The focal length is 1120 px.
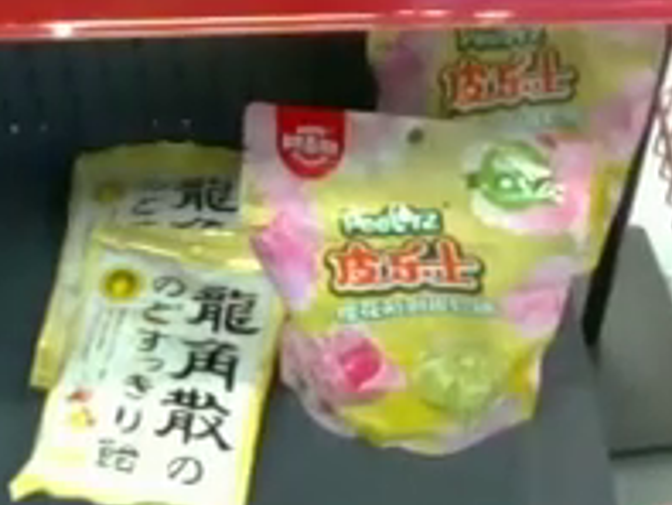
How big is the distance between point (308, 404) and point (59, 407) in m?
0.142

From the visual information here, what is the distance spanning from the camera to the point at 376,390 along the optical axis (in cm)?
61.4

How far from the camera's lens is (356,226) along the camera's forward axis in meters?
0.558

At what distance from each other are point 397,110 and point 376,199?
5.40 inches

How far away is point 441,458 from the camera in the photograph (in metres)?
0.642

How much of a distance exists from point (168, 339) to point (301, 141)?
17.4 centimetres

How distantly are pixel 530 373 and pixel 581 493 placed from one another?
0.072 meters

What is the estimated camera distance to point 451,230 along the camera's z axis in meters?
0.548

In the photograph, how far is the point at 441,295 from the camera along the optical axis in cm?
57.3

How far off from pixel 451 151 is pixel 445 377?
0.130 m

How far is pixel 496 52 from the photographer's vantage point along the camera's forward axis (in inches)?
25.21

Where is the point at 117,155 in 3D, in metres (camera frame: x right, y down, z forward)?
(-0.153, -0.068, 0.771)

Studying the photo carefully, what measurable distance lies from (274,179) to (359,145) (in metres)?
0.046

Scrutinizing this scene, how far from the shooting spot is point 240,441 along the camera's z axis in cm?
63.3

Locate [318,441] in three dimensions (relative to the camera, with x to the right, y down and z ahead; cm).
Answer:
(-1.1, 10.8, 64.9)

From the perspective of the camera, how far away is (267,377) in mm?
660

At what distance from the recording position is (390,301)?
1.903 ft

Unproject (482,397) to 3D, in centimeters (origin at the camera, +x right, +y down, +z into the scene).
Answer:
(7.8, 7.8, 61.6)
